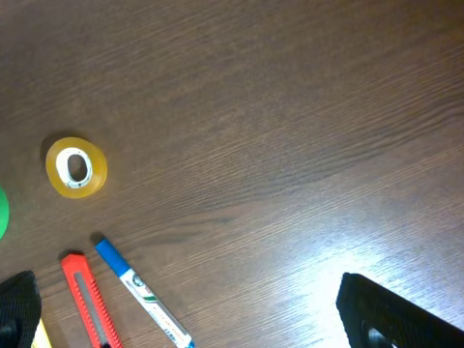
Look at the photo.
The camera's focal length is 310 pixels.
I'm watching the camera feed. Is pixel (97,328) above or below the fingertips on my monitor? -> below
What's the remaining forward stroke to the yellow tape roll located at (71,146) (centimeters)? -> 20.2 cm
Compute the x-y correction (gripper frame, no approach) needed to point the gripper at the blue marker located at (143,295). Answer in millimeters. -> left by 47 mm; down by 160 mm
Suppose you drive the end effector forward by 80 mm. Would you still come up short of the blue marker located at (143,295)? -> yes
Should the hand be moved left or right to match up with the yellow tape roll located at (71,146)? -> left
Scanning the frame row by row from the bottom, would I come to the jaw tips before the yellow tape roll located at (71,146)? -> yes
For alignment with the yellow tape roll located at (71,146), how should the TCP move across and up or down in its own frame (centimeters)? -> left by 11.3 cm; down by 2.7 cm
